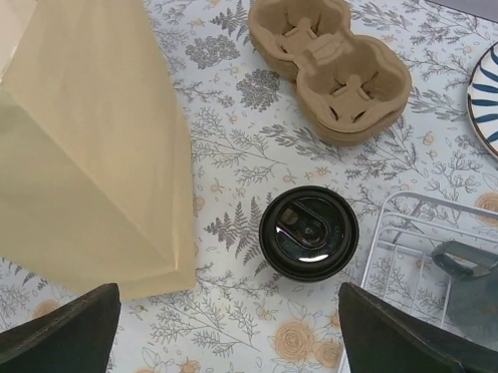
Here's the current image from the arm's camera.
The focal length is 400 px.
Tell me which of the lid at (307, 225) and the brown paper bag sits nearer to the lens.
brown paper bag
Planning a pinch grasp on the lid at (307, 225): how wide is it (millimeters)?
87
